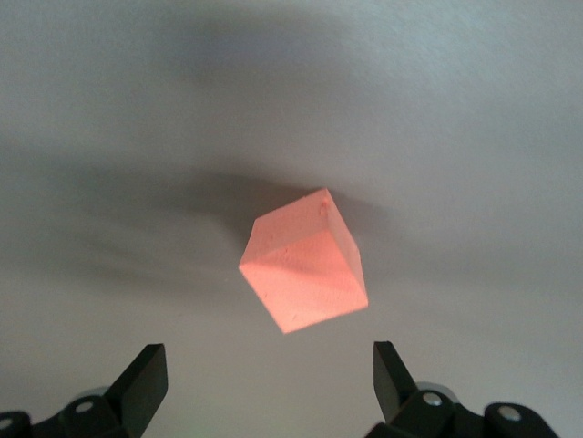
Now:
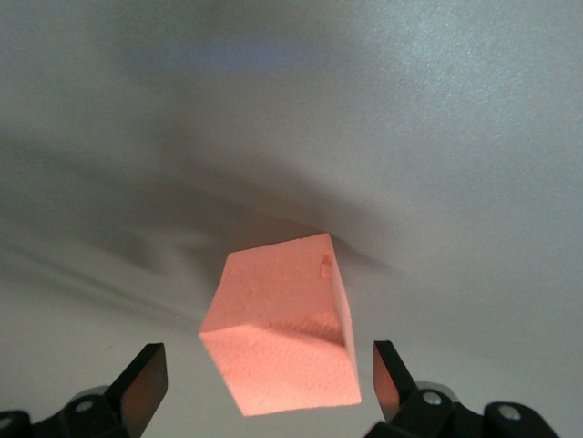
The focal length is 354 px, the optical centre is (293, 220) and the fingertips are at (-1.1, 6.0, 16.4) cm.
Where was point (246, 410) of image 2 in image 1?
[284, 326]
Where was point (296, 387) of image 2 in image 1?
[317, 301]
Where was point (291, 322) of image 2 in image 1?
[301, 244]
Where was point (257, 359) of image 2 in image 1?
[284, 281]
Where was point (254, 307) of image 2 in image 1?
[275, 243]
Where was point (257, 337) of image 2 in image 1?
[279, 260]
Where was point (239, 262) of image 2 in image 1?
[262, 222]
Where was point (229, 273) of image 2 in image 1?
[256, 230]
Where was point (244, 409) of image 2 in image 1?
[283, 326]
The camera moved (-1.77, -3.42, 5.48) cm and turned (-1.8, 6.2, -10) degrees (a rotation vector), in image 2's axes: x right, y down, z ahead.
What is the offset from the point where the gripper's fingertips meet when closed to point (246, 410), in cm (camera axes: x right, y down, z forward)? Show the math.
In image 1: (284, 326)
Lens distortion: small
Corrected for the turn = (284, 326) rotated by (1.8, -6.2, 10) degrees = (228, 309)
Disparity in y = 309 - 410 = -101 px
Pixels from centre = 309 - 220 = 89 px
Depth = (focal length * move down - pixels from centre * move ahead) / disparity = (354 * (-3.42) - 89 * 5.48) / (-101) = (-1210.68 - 487.72) / (-101) = -1698.4 / (-101) = 16.8 cm
Right of the camera = (x - centre x) * depth / focal length = (246 - 293) * 16.8 / 354 = -2.2 cm
Down from the camera = (y - centre y) * depth / focal length = (410 - 220) * 16.8 / 354 = 9.0 cm
From the fingertips = (right, down, depth) - fingertips = (-2.2, 9.0, 16.8) - (-1.1, 6.0, 16.4) = (-1.1, 3.0, 0.4) cm
Would the fingertips close on that exact spot? no
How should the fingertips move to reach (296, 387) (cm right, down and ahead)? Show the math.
In image 1: (317, 301)
Lens distortion: small
Corrected for the turn = (317, 301) rotated by (1.8, -6.2, 10) degrees = (265, 289)
Disparity in y = 289 - 387 = -98 px
Pixels from centre = 289 - 220 = 69 px
Depth = (focal length * move down - pixels from centre * move ahead) / disparity = (354 * (-3.42) - 69 * 5.48) / (-98) = (-1210.68 - 378.12) / (-98) = -1588.8 / (-98) = 16.2 cm
Right of the camera = (x - centre x) * depth / focal length = (296 - 293) * 16.2 / 354 = 0.1 cm
Down from the camera = (y - centre y) * depth / focal length = (387 - 220) * 16.2 / 354 = 7.6 cm
From the fingertips = (right, down, depth) - fingertips = (0.1, 7.6, 16.2) - (-1.1, 6.0, 16.4) = (1.2, 1.6, -0.2) cm
Would the fingertips close on that exact spot? maybe
